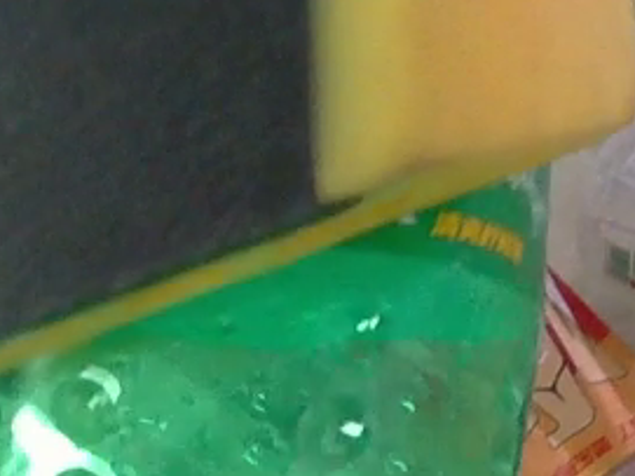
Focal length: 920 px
### Please tell me whether point 385,289 or point 615,315 is farther from the camera.
Point 615,315 is deeper.

### which one is more distant point 144,463 or point 563,425
The farther one is point 563,425.

### From this vantage point, how far off is point 537,24? Answer in inches.
2.3 in, roughly.

### Give me the range from the camera to point 519,87. Answer in inches.
Point 519,87 sits about 2.2 in away.

### What depth does the camera see point 233,359 at? Answer in inches.
About 2.7 in.

